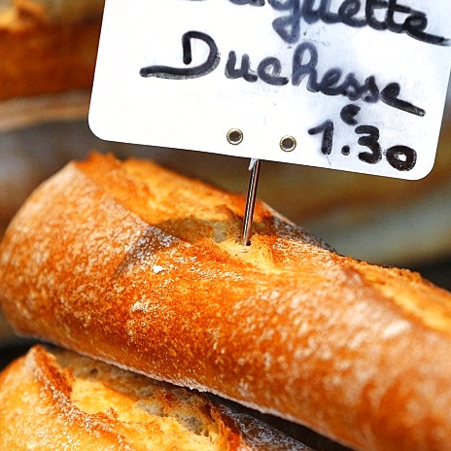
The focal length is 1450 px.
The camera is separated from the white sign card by forty-two centimetres.
